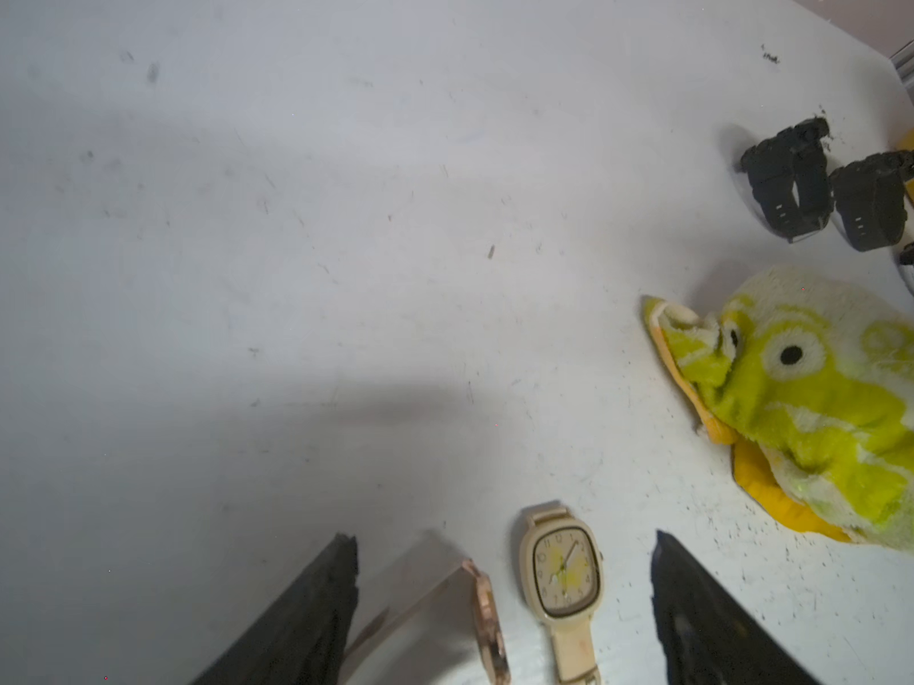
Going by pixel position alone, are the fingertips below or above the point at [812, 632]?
above
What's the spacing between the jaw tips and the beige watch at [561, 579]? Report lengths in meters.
about 0.073 m
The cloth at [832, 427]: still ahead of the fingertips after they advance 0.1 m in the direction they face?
no
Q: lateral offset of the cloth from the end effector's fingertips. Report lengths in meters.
right: 0.140 m
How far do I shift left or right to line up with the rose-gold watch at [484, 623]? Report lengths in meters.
left: 0.005 m
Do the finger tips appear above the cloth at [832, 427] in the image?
no
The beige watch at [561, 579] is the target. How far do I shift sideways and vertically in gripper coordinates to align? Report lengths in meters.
right: 0.024 m; down: 0.061 m
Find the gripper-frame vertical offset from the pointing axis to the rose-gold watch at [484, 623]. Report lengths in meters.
down: 0.041 m
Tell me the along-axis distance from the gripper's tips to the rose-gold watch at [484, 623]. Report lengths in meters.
about 0.007 m
